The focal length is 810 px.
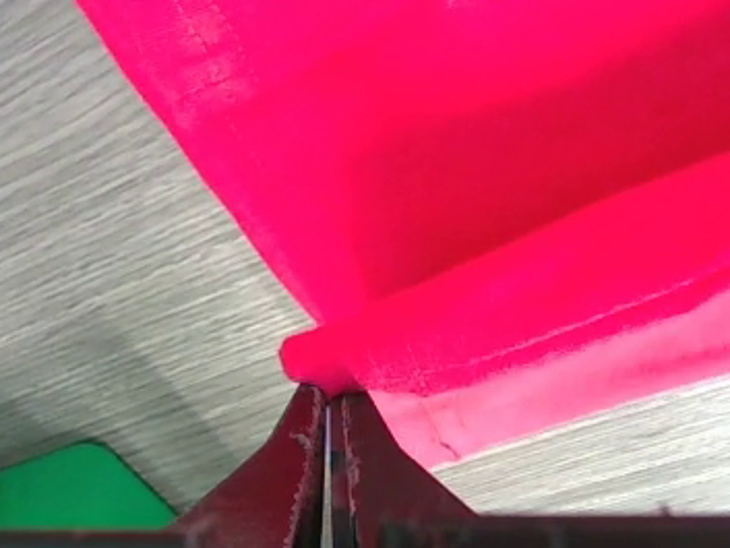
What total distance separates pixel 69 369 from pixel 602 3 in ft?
0.542

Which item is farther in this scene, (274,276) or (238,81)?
(274,276)

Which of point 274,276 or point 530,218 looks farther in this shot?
point 274,276

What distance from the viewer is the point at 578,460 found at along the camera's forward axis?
0.795 ft

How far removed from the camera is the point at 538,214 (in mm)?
179

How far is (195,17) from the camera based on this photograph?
15.8 cm

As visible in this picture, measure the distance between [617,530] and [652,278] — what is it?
0.480ft

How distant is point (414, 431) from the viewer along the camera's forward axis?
0.220 meters

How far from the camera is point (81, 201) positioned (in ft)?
0.623

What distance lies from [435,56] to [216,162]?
5.3 centimetres

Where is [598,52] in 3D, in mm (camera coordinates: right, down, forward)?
(46, -43, 160)

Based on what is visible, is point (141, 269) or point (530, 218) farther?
point (141, 269)

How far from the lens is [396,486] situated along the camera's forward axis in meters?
0.092

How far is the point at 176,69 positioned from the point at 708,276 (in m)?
0.118

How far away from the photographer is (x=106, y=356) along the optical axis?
0.221m

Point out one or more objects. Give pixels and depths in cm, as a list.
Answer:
- bin (40, 482): 23.5 cm
- pinched cloth (329, 358): 15.6 cm

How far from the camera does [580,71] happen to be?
6.39 inches

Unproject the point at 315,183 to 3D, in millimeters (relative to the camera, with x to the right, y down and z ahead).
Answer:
(-11, -20, 179)
